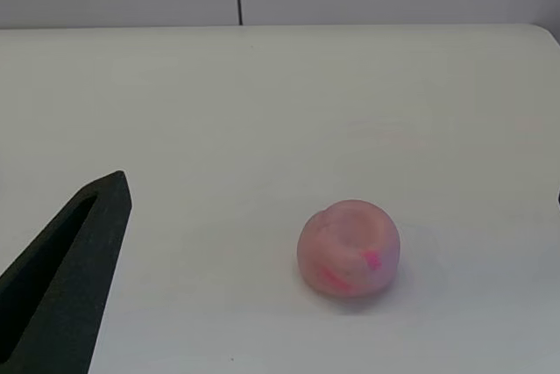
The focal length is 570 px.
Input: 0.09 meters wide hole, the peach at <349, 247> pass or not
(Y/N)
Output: Y
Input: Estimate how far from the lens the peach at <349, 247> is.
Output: 339 millimeters or so.
